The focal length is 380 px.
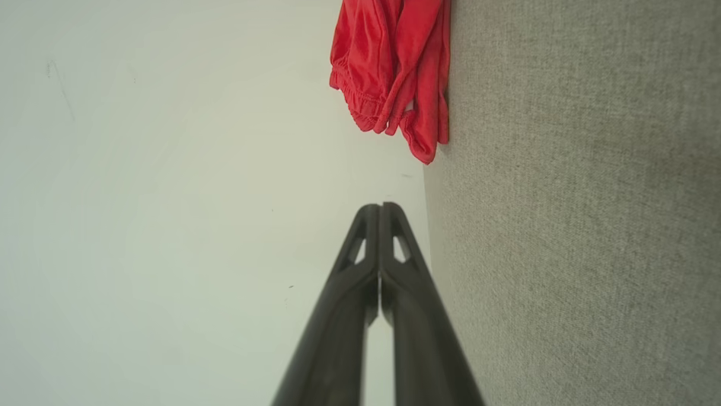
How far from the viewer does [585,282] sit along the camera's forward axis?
0.144m

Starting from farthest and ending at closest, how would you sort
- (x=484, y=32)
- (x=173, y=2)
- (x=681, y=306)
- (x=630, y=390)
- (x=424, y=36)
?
1. (x=173, y=2)
2. (x=424, y=36)
3. (x=484, y=32)
4. (x=630, y=390)
5. (x=681, y=306)

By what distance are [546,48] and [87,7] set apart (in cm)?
59.4

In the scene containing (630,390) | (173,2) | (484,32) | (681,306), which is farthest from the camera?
(173,2)

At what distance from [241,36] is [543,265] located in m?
0.542

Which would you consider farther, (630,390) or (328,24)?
(328,24)

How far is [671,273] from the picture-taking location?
107 millimetres

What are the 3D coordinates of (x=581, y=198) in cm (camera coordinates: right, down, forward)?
(8.8, -0.2, 14.0)

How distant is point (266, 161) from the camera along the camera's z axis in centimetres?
61.6

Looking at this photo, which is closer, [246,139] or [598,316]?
[598,316]

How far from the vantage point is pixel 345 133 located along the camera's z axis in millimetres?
601

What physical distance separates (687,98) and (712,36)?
0.017 meters

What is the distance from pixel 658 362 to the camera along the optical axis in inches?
4.50

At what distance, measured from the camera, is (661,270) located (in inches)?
4.34

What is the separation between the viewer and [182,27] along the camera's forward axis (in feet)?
1.818

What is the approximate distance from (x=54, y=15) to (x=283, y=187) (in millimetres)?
371

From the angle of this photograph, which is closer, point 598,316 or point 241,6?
point 598,316

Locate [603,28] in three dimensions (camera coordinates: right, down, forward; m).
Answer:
(0.083, -0.060, 0.119)

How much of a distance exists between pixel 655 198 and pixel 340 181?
20.89 inches

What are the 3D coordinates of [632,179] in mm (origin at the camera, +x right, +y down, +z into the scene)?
(91, -8, 117)

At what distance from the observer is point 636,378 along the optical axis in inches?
4.87

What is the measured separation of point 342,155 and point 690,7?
0.535 metres

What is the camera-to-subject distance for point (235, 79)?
1.901 feet
